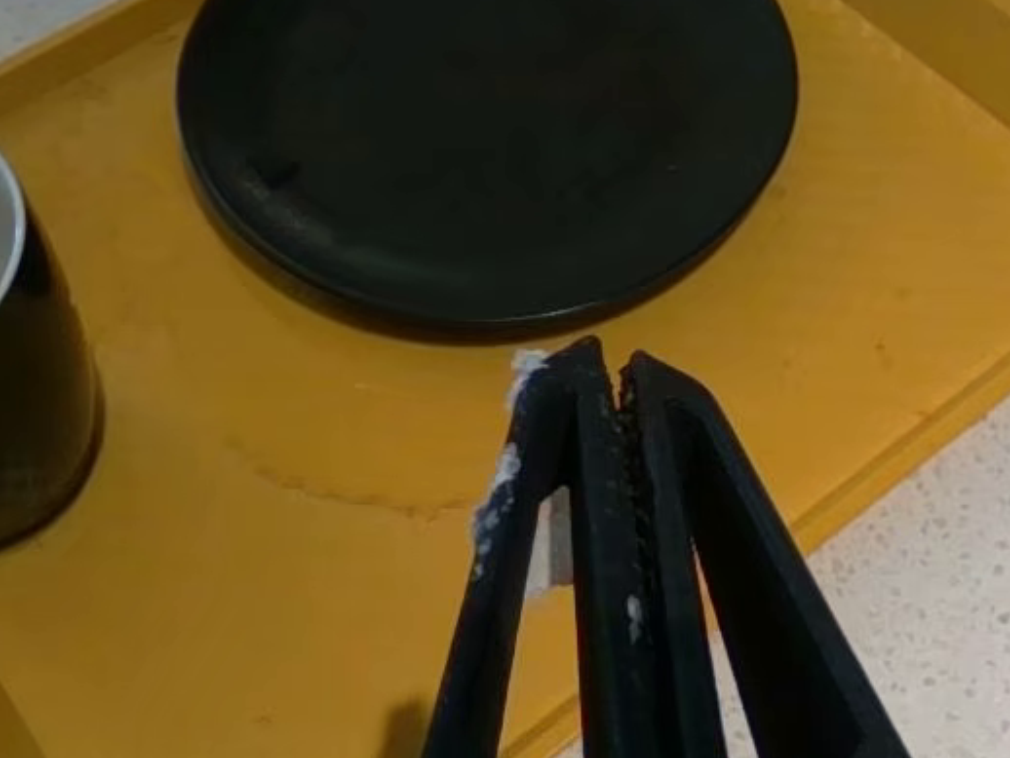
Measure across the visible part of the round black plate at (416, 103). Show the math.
Physical size ~ 20.7 cm
Edge pixels: (179, 125), (795, 69)
Apparent size = sqrt((795 - 179)**2 + (125 - 69)**2) = 619 px
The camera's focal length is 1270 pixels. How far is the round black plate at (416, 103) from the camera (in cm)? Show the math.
Depth = focal length * physical size / apparent size = 1270 * 20.7 / 619 = 42.5 cm
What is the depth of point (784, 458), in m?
0.373
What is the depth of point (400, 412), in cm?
38.3
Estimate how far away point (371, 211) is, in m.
0.410
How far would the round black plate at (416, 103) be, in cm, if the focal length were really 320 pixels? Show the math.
Depth = focal length * physical size / apparent size = 320 * 20.7 / 619 = 10.7 cm
